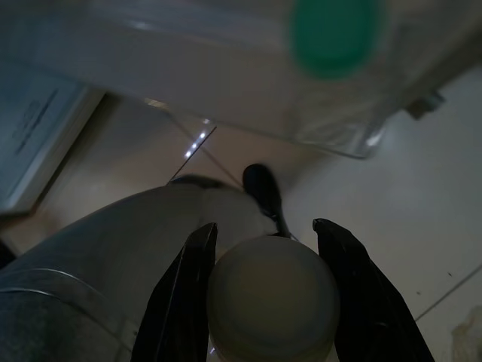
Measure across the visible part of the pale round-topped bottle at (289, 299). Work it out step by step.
Physical size ≈ 3.4 cm
Edge pixels: (207, 299), (339, 299)
Size in the image = 339 - 207 = 132 px
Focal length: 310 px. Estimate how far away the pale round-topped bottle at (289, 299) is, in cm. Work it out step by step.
Distance from the camera = focal length · physical size / size in the image = 310 · 3.4 / 132 = 8.0 cm
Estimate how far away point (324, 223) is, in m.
0.10
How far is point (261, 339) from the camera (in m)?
0.07
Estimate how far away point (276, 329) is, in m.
0.07
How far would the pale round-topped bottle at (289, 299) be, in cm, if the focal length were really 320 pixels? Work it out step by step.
Distance from the camera = focal length · physical size / size in the image = 320 · 3.4 / 132 = 8.2 cm
